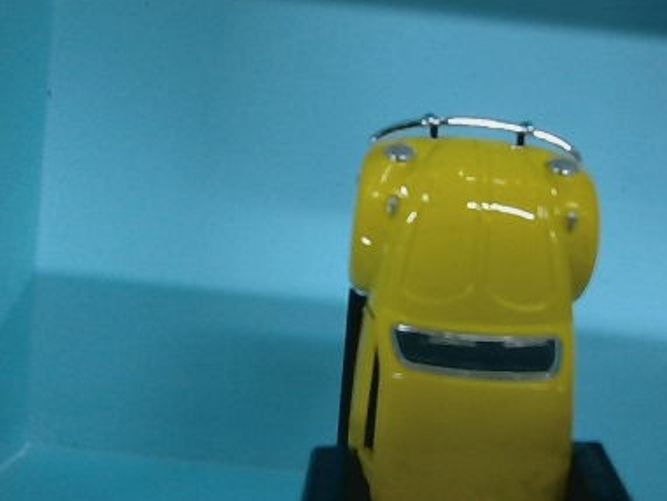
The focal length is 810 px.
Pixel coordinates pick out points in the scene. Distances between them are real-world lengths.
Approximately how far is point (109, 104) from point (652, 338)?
0.643 ft

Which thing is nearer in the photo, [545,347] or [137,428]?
[545,347]

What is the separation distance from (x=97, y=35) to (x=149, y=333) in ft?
0.327

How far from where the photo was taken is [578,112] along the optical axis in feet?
0.845

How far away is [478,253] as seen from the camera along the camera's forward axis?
0.138 meters

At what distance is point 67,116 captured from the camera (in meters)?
0.271

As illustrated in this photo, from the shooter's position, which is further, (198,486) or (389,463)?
(198,486)

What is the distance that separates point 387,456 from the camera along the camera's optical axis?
13.9 cm

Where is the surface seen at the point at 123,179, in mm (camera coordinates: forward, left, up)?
(273, 69, 24)

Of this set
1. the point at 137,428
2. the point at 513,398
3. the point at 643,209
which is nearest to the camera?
the point at 513,398

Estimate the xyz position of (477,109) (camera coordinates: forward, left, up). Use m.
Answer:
(0.260, -0.047, 0.046)

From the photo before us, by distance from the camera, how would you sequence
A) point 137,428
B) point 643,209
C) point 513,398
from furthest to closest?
1. point 137,428
2. point 643,209
3. point 513,398

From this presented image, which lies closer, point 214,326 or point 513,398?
point 513,398

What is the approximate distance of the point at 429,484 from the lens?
138mm

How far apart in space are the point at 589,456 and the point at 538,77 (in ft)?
0.476

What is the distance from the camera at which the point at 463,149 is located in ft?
0.488

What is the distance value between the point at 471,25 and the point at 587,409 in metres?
0.135

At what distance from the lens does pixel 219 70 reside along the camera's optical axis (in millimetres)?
265

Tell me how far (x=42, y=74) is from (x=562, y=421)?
8.01 inches

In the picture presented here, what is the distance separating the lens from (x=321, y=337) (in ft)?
0.912

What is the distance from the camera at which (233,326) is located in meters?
0.280

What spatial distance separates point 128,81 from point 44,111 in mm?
29

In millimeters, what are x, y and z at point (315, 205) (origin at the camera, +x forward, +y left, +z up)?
(270, 6, 15)
